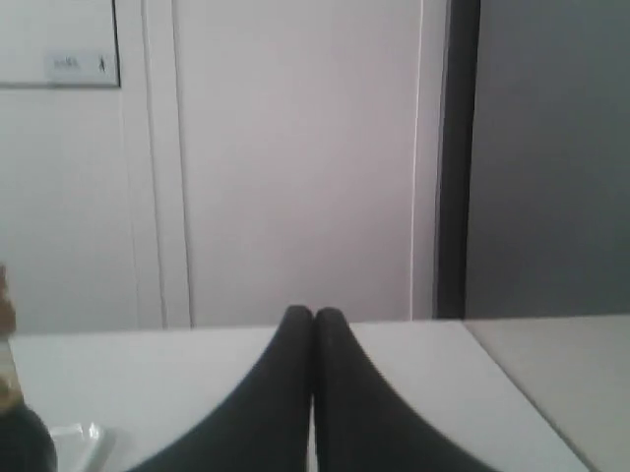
For my depth test, please say which of pixel [381, 97] and pixel [296, 416] is the farther object. Answer: Looks like pixel [381, 97].
For my depth test, please say which of pixel [417, 268] and pixel [589, 442] is the farther object. Answer: Looks like pixel [417, 268].
What's the as-the-crow-flies distance from pixel [589, 442] to pixel [417, 268] in centimetres? Answer: Somewhere around 62.9 cm.
How far do you reckon pixel [182, 267] is from pixel [216, 191] in centimetres? Answer: My estimate is 18.6 cm.
Find the depth of pixel [59, 43]. Give it in centimetres. Answer: That's 100.2 cm.
